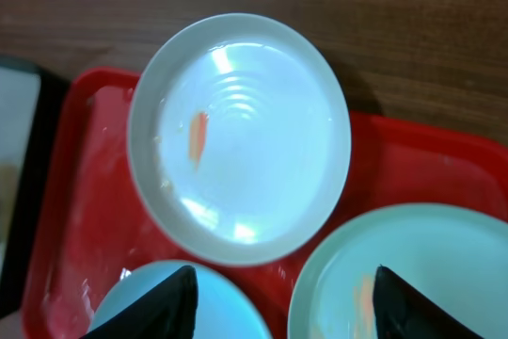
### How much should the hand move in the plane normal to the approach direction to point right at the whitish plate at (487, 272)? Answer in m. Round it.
0.13 to the right / 0.07 down

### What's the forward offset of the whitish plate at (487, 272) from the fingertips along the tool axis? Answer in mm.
77

